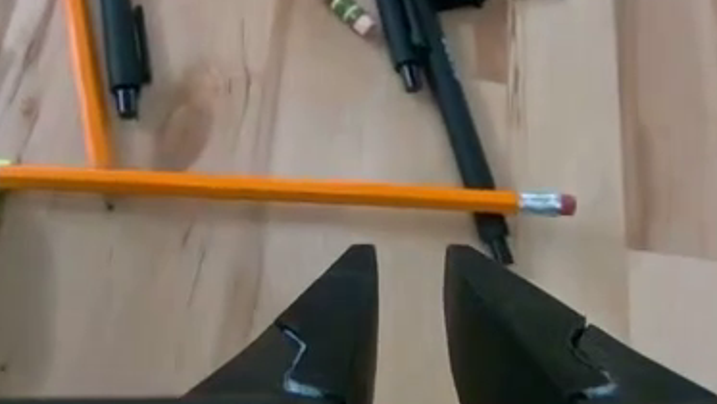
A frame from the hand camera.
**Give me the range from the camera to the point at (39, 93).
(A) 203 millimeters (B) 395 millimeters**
A

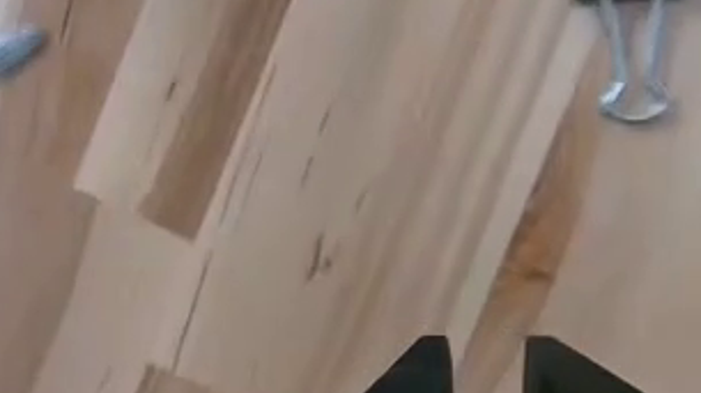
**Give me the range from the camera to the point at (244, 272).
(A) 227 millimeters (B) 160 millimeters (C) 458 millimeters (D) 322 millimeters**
A

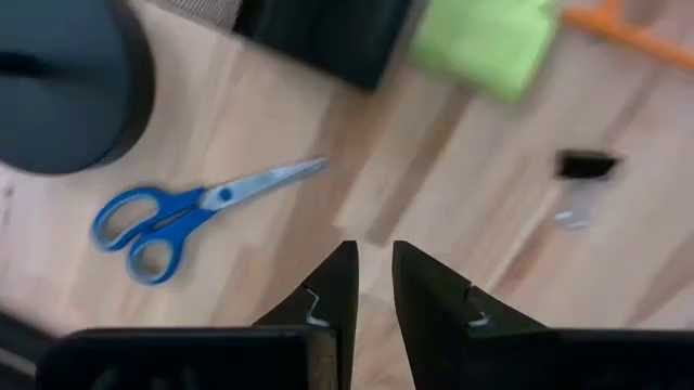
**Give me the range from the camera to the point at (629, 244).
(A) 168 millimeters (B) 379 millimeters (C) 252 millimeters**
C

